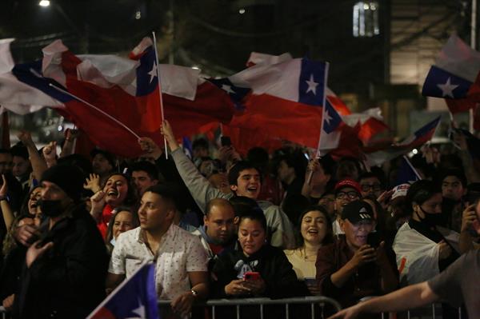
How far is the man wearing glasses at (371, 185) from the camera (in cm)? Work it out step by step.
Endpoints: (371, 172), (371, 197)
Actual size ~ 25.7 cm
Apparent size = 197 - 172 = 25 px
Focal length ~ 1790 px
Distance = focal length * actual size / apparent size = 1790 * 25.7 / 25 = 1840.1 cm
